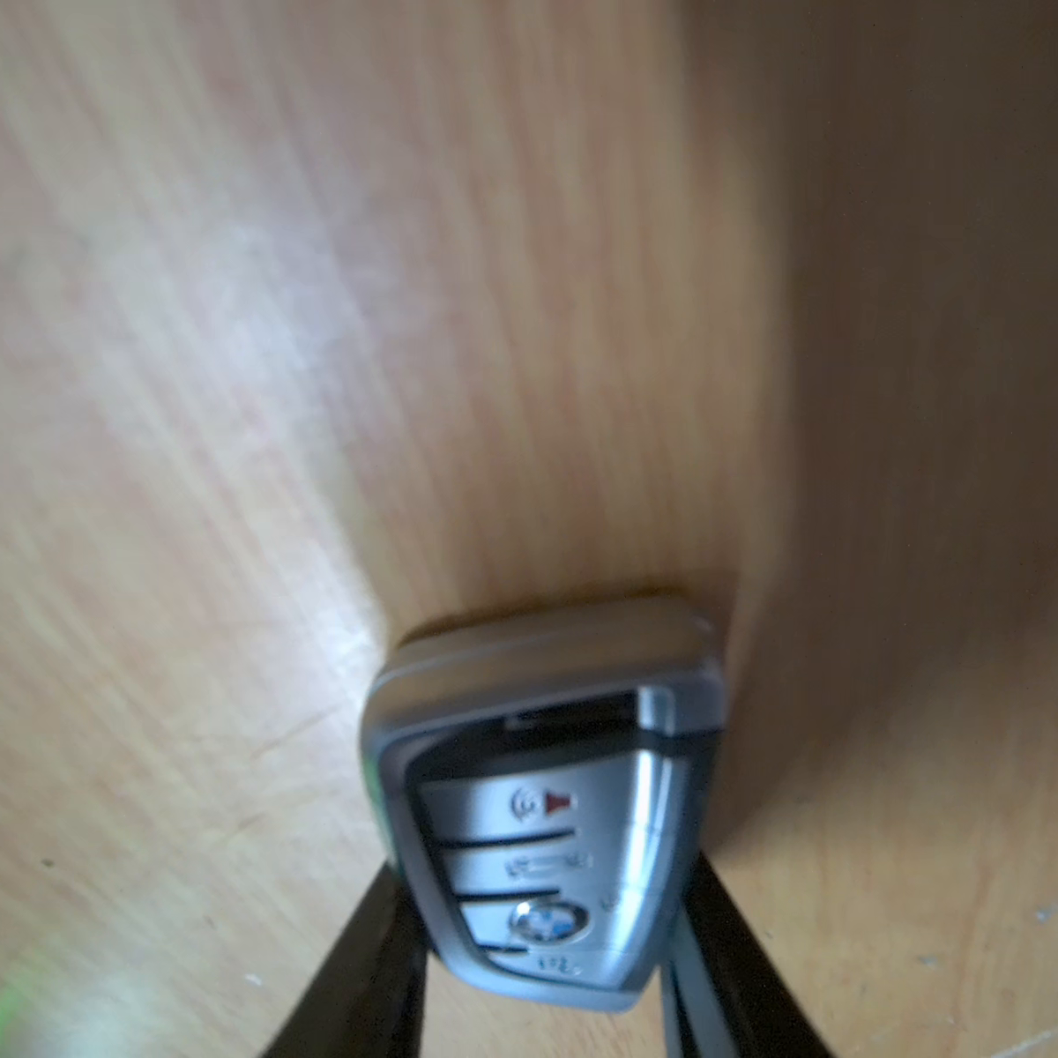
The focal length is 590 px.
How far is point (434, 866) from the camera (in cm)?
6.9
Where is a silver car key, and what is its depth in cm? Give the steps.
Position in the image: (538, 736)
Edges: (386, 841), (705, 792)
Size in pixels = √((705 − 386)² + (841 − 792)²) = 323 px
True size ≈ 3.6 cm
Depth = focal length × true size ÷ size in pixels = 590 × 3.6 ÷ 323 = 6.6 cm
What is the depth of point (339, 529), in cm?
6.5
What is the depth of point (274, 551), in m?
0.07
